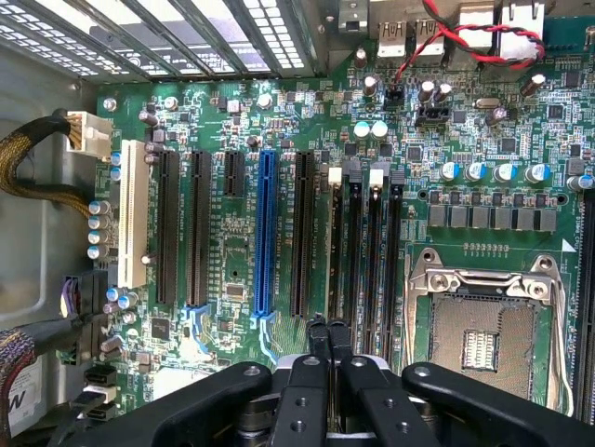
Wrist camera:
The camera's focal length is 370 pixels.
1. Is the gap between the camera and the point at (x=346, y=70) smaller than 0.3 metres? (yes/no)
Yes.
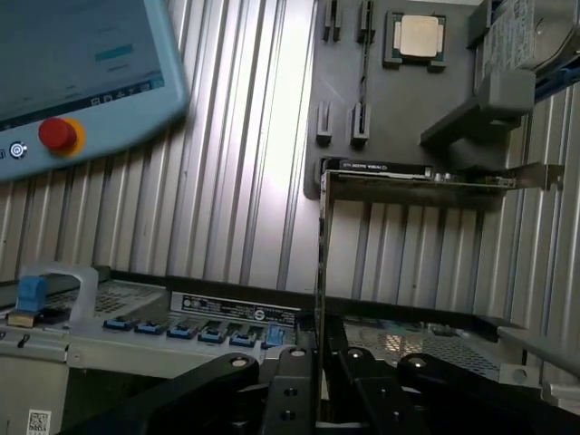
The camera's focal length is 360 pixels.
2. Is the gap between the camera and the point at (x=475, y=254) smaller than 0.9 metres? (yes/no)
Yes.
